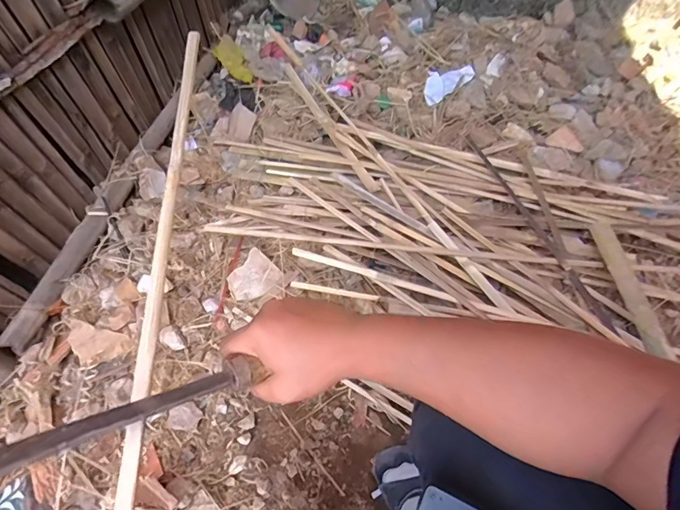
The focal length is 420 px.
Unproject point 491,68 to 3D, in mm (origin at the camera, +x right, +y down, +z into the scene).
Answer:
(445, -549, 1223)

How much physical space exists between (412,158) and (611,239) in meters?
0.460

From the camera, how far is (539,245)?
2.850 feet

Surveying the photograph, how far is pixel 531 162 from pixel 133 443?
38.28 inches

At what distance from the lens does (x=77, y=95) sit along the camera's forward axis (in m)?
0.851

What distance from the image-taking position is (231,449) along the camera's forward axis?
73.0cm

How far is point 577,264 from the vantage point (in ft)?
2.718

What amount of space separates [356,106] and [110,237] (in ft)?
2.235

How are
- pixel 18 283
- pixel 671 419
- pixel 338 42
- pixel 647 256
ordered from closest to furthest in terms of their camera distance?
1. pixel 671 419
2. pixel 18 283
3. pixel 647 256
4. pixel 338 42

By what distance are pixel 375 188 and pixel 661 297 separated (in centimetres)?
61.4

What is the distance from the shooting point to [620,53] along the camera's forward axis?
131.3cm

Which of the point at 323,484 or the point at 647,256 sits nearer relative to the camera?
the point at 323,484

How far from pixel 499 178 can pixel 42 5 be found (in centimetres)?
96.1

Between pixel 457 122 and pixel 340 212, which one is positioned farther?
pixel 457 122

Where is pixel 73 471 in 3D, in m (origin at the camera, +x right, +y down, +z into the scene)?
(-0.424, 0.343, 0.662)

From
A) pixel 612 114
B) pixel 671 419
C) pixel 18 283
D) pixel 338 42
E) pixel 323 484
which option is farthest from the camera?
pixel 338 42

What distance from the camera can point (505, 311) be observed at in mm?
787

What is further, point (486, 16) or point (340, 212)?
point (486, 16)

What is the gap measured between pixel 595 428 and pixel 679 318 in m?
0.726

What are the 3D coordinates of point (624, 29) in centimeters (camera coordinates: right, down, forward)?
(96.6, -76.7, 141.2)

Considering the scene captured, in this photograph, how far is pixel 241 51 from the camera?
4.041 feet

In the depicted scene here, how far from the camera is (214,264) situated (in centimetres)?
90.2

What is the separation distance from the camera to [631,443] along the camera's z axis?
0.290 metres
